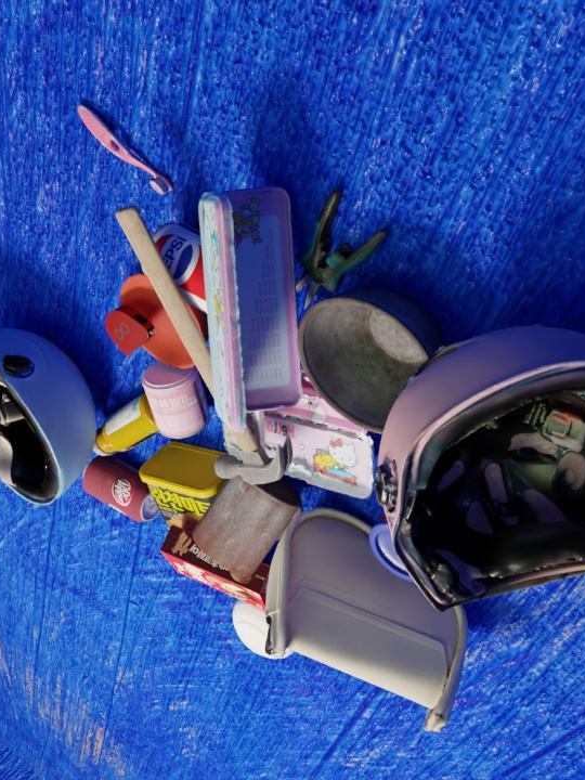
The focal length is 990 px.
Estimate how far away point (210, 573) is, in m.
1.259
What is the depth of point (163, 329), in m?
1.097
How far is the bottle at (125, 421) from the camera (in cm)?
129.5
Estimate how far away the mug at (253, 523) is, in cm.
116.7
